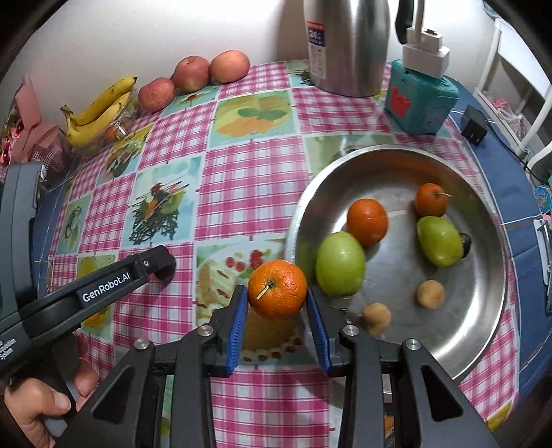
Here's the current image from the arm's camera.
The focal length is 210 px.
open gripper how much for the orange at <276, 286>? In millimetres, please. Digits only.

33

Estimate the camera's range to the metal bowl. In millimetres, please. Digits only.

182

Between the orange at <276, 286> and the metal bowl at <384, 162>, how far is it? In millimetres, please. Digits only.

163

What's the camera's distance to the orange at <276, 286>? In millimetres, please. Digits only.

114

